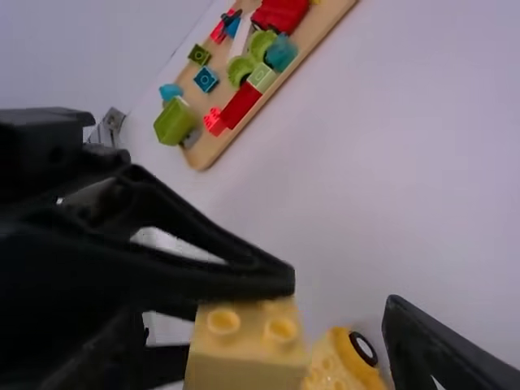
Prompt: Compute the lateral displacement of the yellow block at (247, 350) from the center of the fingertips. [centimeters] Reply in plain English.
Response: In the left-right direction, the yellow block at (247, 350) is displaced from the claw by 0.4cm left.

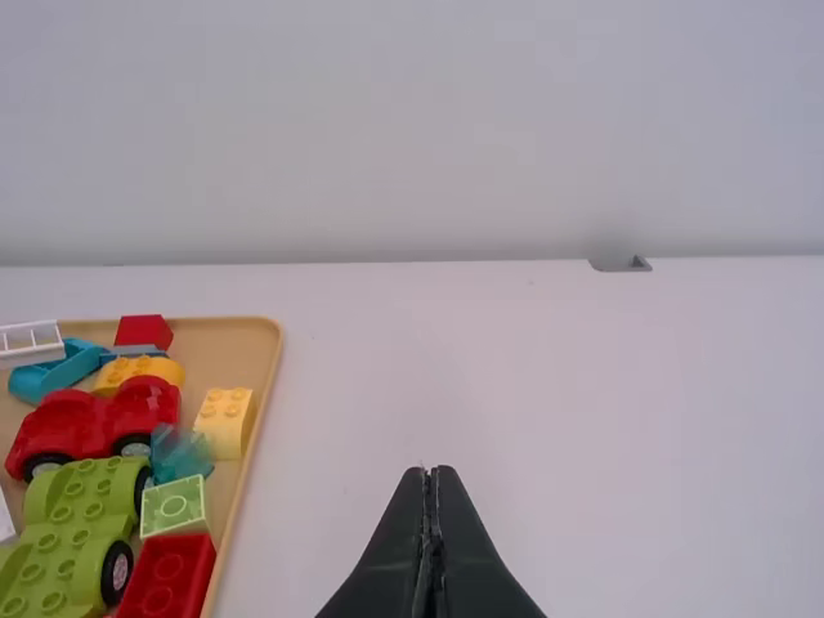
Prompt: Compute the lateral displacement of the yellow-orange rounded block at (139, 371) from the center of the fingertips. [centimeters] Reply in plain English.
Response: In the left-right direction, the yellow-orange rounded block at (139, 371) is displaced from the claw by 20.9cm left.

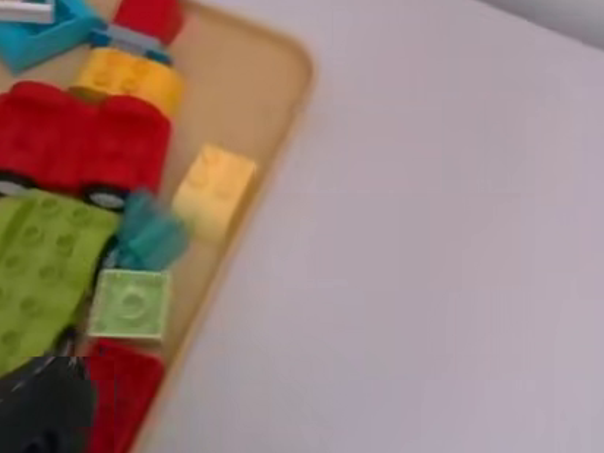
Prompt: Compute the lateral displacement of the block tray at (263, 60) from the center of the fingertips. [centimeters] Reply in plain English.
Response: In the left-right direction, the block tray at (263, 60) is displaced from the claw by 6.6cm left.

